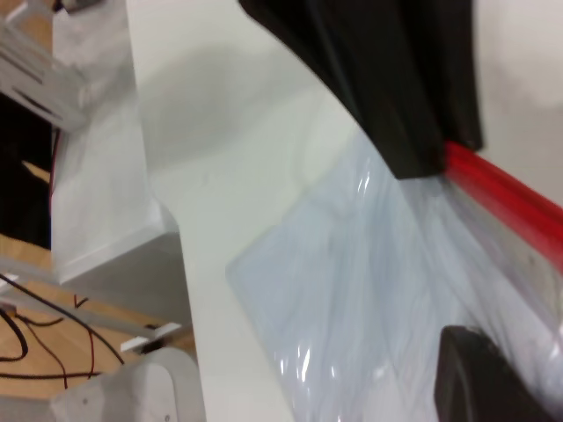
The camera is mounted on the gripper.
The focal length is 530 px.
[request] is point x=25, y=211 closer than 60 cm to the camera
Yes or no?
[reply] no
